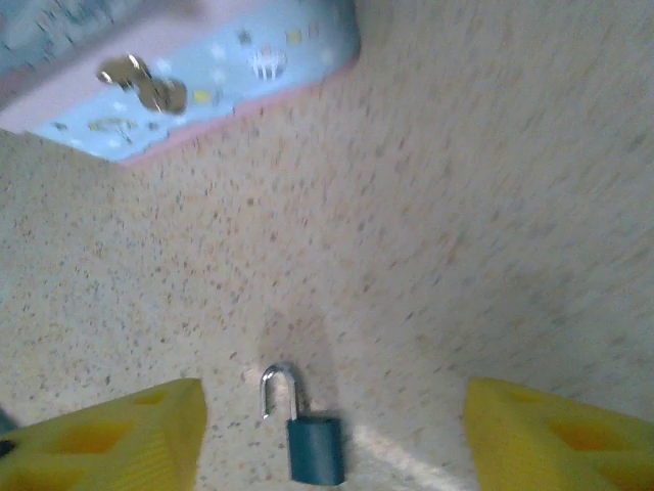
(1) From the jaws, how far left or right is the padlock at [317, 459] (centimetres)?
Solution: Left 0.6cm.
(2) Tell me how much farther the gripper must advance to line up with the padlock at [317, 459].
A. 2.7cm
B. 3.9cm
Solution: B. 3.9cm
